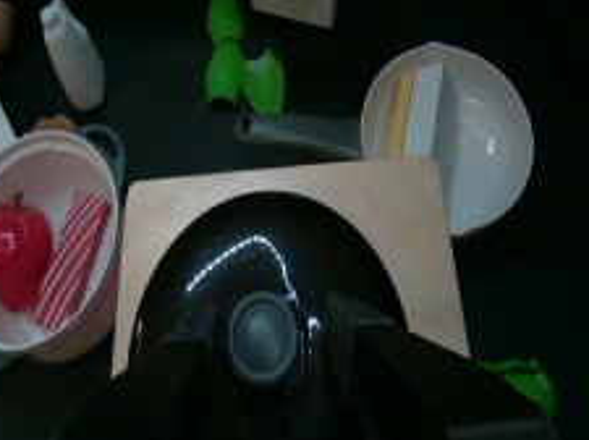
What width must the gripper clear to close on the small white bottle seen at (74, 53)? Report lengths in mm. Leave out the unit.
33
